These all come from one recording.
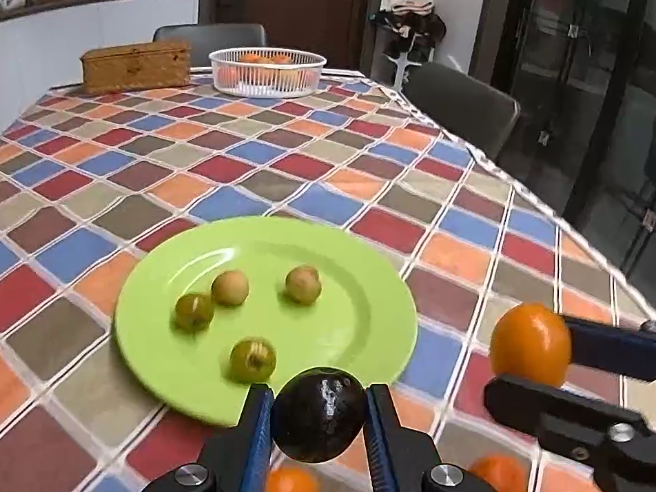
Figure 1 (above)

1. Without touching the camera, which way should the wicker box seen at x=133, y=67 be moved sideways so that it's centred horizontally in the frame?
Right
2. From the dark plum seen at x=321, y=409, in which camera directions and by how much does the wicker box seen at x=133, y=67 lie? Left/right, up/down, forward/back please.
Left: 41.0 centimeters, up: 52.2 centimeters, forward: 67.6 centimeters
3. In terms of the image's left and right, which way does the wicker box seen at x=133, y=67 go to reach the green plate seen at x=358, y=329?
Right
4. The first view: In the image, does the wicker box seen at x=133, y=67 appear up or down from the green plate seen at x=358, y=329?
Up
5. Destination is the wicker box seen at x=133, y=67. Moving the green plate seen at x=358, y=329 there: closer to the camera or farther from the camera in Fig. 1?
Farther
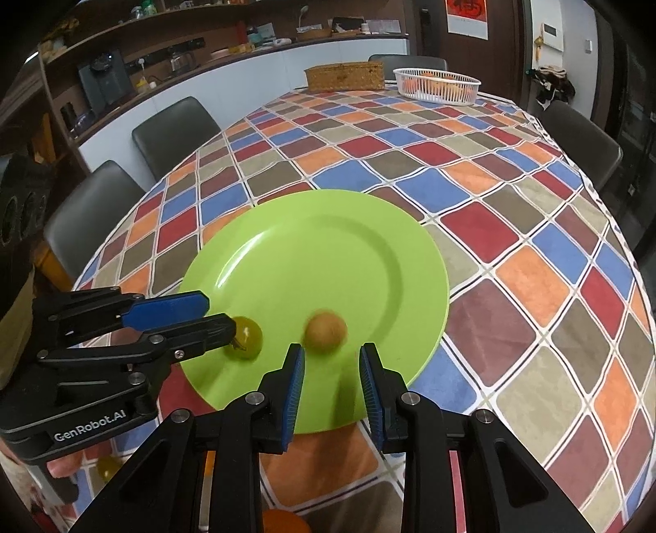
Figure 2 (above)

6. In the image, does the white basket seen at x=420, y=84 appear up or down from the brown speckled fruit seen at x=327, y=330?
Up
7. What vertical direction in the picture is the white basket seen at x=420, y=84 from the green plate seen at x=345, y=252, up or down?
Up
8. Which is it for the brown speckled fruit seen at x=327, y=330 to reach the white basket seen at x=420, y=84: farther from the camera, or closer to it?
Farther
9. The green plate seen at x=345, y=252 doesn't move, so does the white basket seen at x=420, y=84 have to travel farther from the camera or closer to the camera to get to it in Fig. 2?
Closer
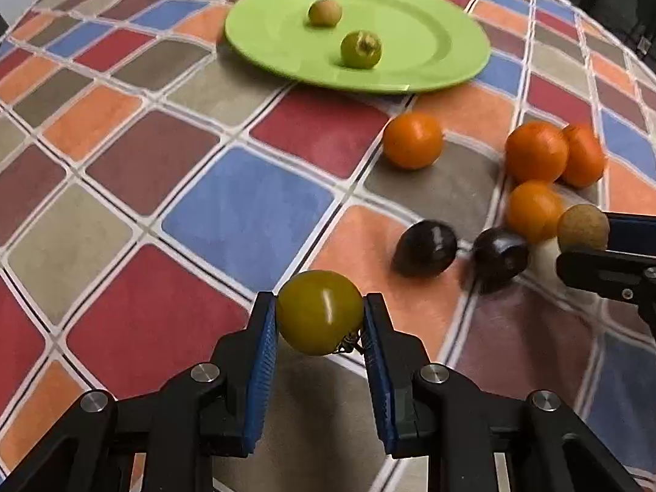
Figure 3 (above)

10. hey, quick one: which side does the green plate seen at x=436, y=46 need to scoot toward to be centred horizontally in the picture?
Left
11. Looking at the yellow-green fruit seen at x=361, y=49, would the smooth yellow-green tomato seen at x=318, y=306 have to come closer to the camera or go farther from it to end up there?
Farther
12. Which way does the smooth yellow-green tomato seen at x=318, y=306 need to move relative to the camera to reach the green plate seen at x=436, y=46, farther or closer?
Farther
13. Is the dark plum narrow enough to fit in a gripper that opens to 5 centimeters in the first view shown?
Yes
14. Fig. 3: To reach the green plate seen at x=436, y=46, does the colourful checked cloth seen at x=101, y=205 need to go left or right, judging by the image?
Right
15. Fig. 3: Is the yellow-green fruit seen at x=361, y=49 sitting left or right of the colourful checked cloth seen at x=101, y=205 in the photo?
Right
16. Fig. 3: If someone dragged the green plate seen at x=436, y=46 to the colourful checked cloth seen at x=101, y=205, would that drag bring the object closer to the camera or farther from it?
Closer
